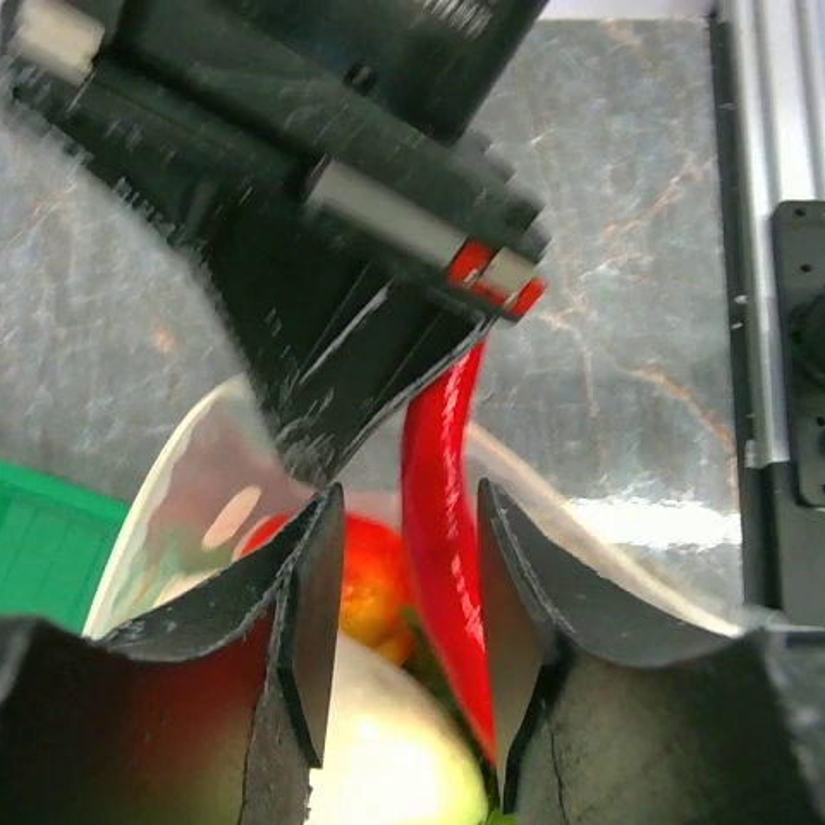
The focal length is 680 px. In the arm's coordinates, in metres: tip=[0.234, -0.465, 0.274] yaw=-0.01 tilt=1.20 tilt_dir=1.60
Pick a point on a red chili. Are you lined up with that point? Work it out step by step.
Red chili: pixel (442, 447)
Where the gripper would land, going straight down: (460, 584)
Error right in the image ≈ 0.006 m (as if seen from straight overhead; perspective puts the point's pixel left of the landing spot)
Error up in the image ≈ 0.018 m
Image right, in the arm's axes = (cos(yaw), sin(yaw)) = (cos(-0.01), sin(-0.01)) = (1.000, -0.010)
Image up, in the arm's axes = (-sin(yaw), cos(yaw)) = (0.010, 1.000)
Move = error right × image right + error up × image up = 0.006 × (1.000, -0.010) + 0.018 × (0.010, 1.000) = (0.006, 0.018) m
Goal = tip + move = (0.234, -0.465) + (0.006, 0.018) = (0.240, -0.447) m
Length of the move = √(0.006² + 0.018²) = 0.019 m
Lined up (within 0.02 m)? 0.019 < 0.02, so yes
